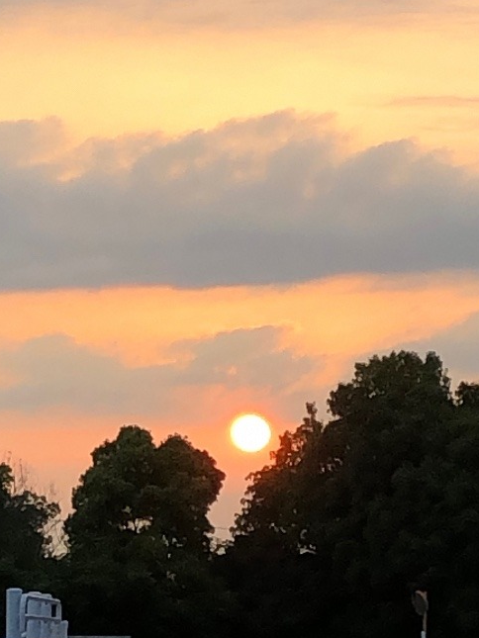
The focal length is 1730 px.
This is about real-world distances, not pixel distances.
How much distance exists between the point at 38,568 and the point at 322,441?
13.6 meters

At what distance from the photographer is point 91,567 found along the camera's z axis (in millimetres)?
64196

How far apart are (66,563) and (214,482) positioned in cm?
1152

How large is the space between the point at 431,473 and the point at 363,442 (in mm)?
4349

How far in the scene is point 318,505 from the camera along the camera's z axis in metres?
69.4

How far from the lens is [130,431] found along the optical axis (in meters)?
76.5

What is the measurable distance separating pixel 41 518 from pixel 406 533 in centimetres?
2142

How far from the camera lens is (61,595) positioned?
205 feet

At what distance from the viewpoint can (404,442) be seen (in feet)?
220

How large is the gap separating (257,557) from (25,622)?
2106 inches

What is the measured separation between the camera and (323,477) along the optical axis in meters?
70.7

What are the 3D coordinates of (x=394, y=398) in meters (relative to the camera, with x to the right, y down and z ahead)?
(6.23, 3.19, 69.65)

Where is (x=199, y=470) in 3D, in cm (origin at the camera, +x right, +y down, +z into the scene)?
(-174, 658, 7529)

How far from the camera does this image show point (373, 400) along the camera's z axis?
7059 centimetres

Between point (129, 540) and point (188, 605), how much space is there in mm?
7434

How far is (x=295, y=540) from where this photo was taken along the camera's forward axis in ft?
235

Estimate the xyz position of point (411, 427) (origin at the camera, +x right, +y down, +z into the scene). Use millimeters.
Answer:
(6645, 4215, 67006)

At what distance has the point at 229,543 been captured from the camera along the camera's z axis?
73.1 meters
